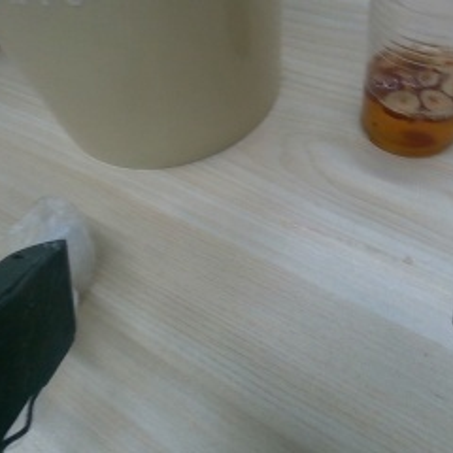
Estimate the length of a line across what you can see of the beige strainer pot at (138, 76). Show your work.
Actual size ~ 12.3 cm
Edge pixels: (33, 84), (280, 84)
Apparent size = 280 - 33 = 247 px
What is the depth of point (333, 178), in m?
0.20
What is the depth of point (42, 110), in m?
0.25
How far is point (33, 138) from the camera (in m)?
0.24
